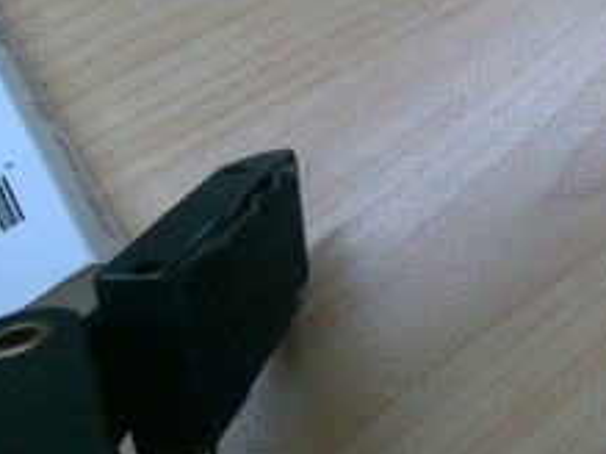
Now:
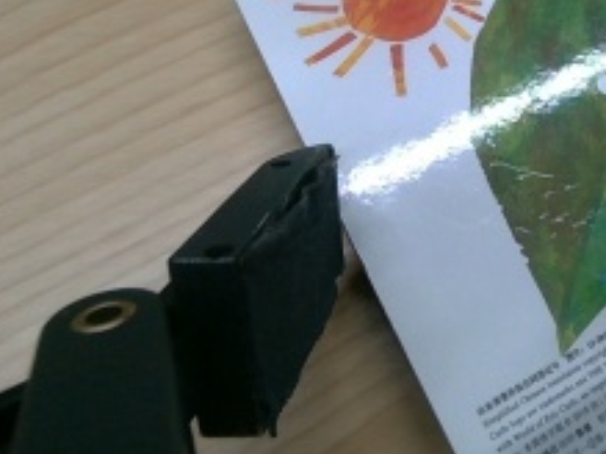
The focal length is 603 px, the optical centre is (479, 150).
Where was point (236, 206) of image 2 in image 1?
on the gripper
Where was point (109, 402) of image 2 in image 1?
on the gripper
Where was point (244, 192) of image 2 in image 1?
on the gripper
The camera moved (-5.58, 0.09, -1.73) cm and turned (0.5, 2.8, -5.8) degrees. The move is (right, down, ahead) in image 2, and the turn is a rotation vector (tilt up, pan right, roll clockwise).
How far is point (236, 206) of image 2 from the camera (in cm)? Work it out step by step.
Match in image 1: it moves with the camera, so can't triangulate
Depth by eye ≈ 7.3 cm
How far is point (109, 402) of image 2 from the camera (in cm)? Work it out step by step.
Match in image 1: it moves with the camera, so can't triangulate
Depth by eye ≈ 5.0 cm
